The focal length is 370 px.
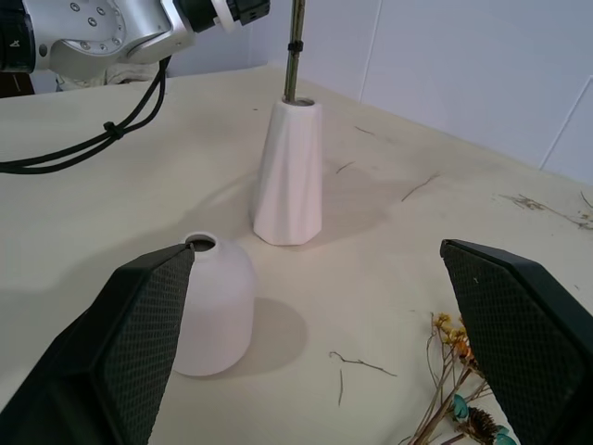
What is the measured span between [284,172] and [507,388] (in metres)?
0.288

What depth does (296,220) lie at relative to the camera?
1.210 feet

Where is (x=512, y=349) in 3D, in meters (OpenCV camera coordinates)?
(0.044, 0.026, 0.072)

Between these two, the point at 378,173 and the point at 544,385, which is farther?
the point at 378,173

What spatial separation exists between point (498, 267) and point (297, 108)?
0.270 m

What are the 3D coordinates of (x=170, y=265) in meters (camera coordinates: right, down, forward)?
(-0.028, 0.010, 0.083)

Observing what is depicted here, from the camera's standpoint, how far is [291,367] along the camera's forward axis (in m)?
0.274

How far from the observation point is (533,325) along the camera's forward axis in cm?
6.6

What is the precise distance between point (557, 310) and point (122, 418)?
0.077 meters

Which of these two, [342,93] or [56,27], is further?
[342,93]

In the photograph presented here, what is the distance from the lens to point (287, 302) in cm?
32.6

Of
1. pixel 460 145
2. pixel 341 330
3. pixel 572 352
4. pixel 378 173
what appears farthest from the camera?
pixel 460 145

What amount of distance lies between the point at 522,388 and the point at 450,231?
0.406 metres

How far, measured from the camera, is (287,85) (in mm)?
329

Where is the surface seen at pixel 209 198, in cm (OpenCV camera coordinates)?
(-9.8, -2.6, 44.2)

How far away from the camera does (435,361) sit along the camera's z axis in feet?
0.952

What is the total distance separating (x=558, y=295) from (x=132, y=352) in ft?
0.255

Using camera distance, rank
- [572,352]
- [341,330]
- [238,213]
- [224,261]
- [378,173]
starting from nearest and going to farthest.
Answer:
[572,352]
[224,261]
[341,330]
[238,213]
[378,173]

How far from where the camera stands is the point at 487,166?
24.35 inches

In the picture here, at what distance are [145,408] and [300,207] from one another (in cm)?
30.0

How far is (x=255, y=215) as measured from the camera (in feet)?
1.268

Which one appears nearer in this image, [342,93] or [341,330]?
[341,330]

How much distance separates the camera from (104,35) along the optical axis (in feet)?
0.853
